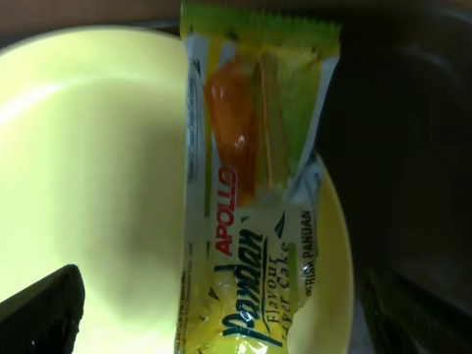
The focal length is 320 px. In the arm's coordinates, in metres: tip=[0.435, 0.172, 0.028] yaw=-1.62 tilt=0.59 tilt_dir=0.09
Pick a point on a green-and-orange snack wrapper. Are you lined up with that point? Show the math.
Green-and-orange snack wrapper: at (249, 198)
Where the gripper would land: (219, 284)
Error right in the image ~ 0.010 m
Error up in the image ~ 0.030 m
Image right, in the arm's axes = (cos(yaw), sin(yaw)) = (cos(-1.62), sin(-1.62)) = (-0.049, -0.999)
Image up, in the arm's axes = (-sin(yaw), cos(yaw)) = (0.999, -0.049)
Move = error right * image right + error up * image up = 0.010 * (-0.049, -0.999) + 0.030 * (0.999, -0.049) = (0.029, -0.011) m
New position = tip + move = (0.435, 0.172) + (0.029, -0.011) = (0.464, 0.161) m
Length of the move = sqrt(0.029**2 + (-0.011)**2) = 0.031 m
Lined up (within 0.02 m)? 0.031 >= 0.02, so no
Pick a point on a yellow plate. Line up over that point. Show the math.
Yellow plate: at (53, 177)
Where the gripper would land: (219, 284)
Error right in the image ~ -0.075 m
Error up in the image ~ 0.040 m
Image right, in the arm's axes = (cos(yaw), sin(yaw)) = (cos(-1.62), sin(-1.62)) = (-0.049, -0.999)
Image up, in the arm's axes = (-sin(yaw), cos(yaw)) = (0.999, -0.049)
Move = error right * image right + error up * image up = -0.075 * (-0.049, -0.999) + 0.040 * (0.999, -0.049) = (0.044, 0.073) m
New position = tip + move = (0.435, 0.172) + (0.044, 0.073) = (0.479, 0.245) m
Length of the move = sqrt(0.044**2 + 0.073**2) = 0.085 m
Lined up to begin with (within 0.02 m)? 0.085 >= 0.02, so no
